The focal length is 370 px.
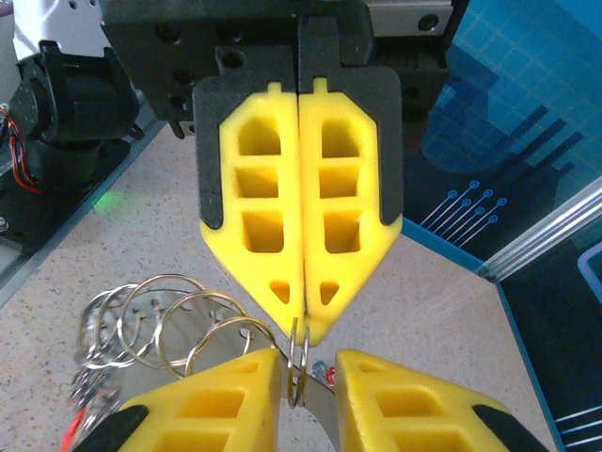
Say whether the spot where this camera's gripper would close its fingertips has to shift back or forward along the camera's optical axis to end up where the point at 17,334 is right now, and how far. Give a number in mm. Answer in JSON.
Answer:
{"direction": "forward", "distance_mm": 195}

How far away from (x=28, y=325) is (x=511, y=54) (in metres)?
0.697

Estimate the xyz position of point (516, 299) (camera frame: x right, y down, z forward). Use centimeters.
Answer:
(44.6, 14.6, 76.0)

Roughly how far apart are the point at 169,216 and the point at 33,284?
0.161 meters

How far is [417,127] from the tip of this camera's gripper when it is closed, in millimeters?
96

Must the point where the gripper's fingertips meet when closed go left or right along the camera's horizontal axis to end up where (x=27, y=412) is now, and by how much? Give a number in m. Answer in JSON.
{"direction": "left", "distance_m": 0.198}

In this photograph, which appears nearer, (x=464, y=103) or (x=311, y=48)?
(x=311, y=48)

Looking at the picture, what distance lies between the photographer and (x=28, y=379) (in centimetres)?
27.3

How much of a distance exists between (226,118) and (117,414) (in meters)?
0.066

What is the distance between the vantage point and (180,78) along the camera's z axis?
11.1 centimetres

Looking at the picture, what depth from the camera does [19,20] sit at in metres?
0.288

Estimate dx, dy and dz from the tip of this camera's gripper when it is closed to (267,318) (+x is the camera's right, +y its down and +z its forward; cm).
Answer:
(-4.1, 6.7, 32.7)

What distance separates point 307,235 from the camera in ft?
0.295

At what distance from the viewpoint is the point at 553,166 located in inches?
26.32

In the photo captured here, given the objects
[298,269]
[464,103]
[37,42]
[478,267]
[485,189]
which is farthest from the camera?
[478,267]

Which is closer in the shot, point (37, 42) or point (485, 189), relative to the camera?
point (37, 42)

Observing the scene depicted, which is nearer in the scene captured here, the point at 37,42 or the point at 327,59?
the point at 327,59

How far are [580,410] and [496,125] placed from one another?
1.558 feet

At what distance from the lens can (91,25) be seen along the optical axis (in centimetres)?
30.1

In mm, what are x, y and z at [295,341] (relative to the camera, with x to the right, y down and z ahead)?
(-2, 27, 91)

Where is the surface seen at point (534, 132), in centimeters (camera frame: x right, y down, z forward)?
(40.3, -16.9, 63.2)

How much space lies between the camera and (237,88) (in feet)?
0.298

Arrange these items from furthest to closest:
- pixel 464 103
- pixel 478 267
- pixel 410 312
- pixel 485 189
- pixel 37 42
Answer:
pixel 478 267, pixel 485 189, pixel 464 103, pixel 410 312, pixel 37 42

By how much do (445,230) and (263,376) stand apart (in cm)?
78.3

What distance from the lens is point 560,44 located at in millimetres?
544

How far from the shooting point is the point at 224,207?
0.089m

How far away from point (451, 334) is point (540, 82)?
425mm
